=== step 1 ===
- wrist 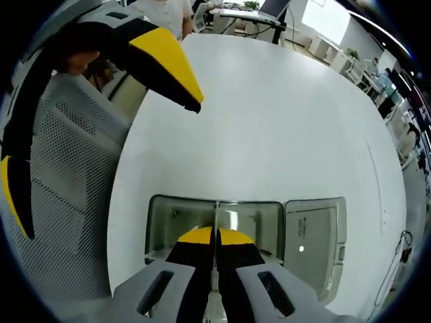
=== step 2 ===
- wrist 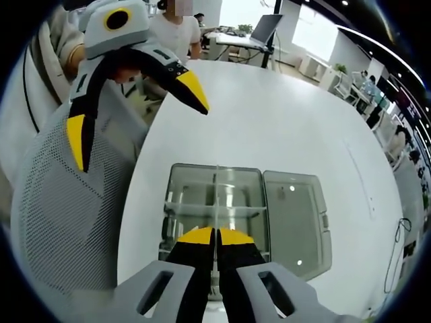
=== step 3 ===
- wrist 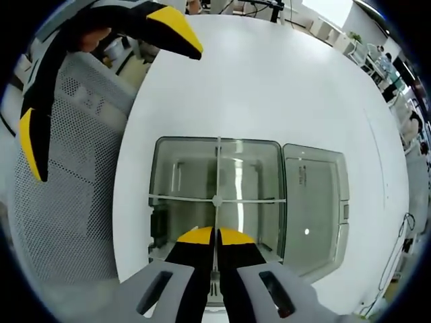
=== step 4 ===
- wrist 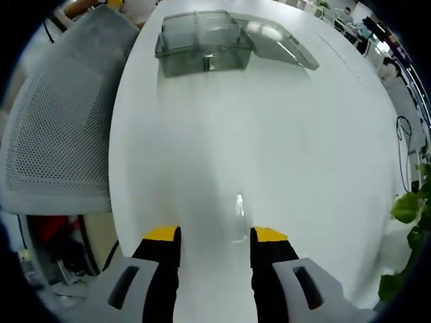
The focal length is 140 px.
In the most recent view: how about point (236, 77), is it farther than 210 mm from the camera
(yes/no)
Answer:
no
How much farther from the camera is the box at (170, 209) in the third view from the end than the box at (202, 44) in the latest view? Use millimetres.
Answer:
43 mm
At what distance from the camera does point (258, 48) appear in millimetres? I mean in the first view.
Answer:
350 mm
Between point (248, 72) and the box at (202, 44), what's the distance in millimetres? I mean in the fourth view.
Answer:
77 mm
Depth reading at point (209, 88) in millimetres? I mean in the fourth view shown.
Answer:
154 mm
